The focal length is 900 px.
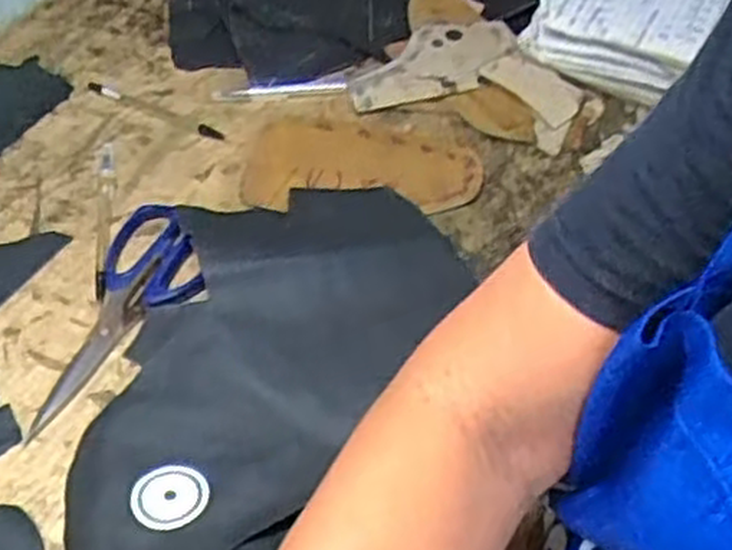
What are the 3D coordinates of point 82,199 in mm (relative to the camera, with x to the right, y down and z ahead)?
(-204, -54, 639)

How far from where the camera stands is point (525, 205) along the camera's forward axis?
61.4cm

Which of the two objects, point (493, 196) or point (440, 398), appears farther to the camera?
point (493, 196)

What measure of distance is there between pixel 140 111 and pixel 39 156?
8.5 centimetres

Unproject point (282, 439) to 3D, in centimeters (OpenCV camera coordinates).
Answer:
(-4.6, 9.2, 49.9)

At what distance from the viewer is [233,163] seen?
2.156 feet

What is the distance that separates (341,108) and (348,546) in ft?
1.445

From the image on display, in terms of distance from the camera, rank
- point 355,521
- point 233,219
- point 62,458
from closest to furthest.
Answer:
point 355,521 < point 62,458 < point 233,219

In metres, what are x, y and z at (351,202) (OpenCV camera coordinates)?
(-0.010, -0.050, 0.619)

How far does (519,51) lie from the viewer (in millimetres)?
704

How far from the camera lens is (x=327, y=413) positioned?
51.0 centimetres

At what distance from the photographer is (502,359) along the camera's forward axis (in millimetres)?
323

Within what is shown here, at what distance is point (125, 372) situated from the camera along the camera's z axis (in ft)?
1.769

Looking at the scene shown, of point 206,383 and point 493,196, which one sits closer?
point 206,383

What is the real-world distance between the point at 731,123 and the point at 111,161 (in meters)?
0.488

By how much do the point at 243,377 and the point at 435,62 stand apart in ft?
1.042

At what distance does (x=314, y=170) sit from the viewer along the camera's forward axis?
0.647 metres

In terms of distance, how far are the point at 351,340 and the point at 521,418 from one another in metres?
0.226

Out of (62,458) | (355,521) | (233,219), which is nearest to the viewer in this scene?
(355,521)

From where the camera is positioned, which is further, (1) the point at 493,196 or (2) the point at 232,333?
(1) the point at 493,196

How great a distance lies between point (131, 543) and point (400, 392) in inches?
7.69

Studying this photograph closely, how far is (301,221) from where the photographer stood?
0.605 meters

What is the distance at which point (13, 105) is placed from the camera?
710mm
